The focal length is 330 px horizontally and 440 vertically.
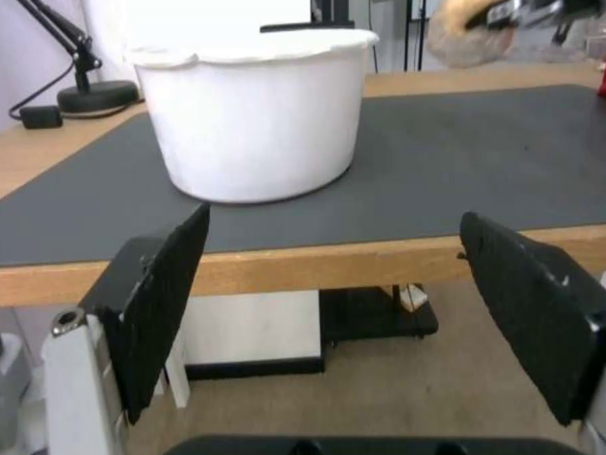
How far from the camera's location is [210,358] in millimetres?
1173

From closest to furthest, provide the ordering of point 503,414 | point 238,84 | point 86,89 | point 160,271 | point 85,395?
point 85,395, point 160,271, point 238,84, point 86,89, point 503,414

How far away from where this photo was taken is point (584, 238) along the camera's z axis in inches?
9.32

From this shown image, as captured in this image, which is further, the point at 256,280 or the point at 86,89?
the point at 86,89

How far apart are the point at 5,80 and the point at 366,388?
1.202 m

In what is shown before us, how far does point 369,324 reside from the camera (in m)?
1.212

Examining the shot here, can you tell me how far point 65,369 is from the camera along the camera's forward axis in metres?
0.073

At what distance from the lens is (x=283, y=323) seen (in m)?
1.127

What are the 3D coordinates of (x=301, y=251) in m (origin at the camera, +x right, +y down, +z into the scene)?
(-0.001, 0.013, 0.246)

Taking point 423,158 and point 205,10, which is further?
point 205,10

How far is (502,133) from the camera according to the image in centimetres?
39.4

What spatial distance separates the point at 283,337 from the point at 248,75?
38.63 inches

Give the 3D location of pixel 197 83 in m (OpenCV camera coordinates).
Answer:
(-0.078, -0.080, 0.241)

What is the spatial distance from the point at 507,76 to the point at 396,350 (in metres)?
0.792

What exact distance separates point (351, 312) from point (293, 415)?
366 mm

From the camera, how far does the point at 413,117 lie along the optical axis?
0.467 metres

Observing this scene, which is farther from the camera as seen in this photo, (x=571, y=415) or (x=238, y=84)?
(x=238, y=84)

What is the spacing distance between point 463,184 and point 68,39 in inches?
29.18

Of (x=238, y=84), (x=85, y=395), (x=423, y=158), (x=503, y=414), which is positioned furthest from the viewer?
(x=503, y=414)

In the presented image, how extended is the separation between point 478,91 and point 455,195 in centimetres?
37.4

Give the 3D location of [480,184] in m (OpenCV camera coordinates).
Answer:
(0.164, -0.030, 0.297)

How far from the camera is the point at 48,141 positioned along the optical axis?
1.594ft

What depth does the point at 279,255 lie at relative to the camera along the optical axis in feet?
0.808
